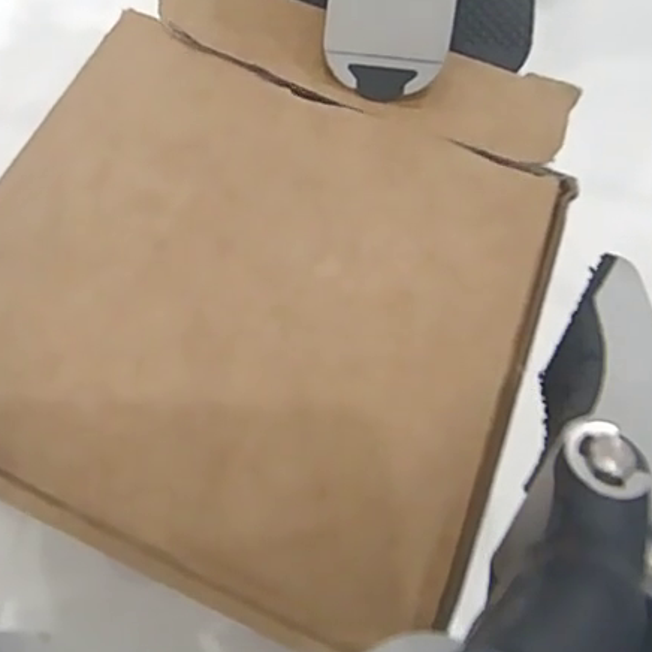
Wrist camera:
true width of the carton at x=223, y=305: 9 centimetres
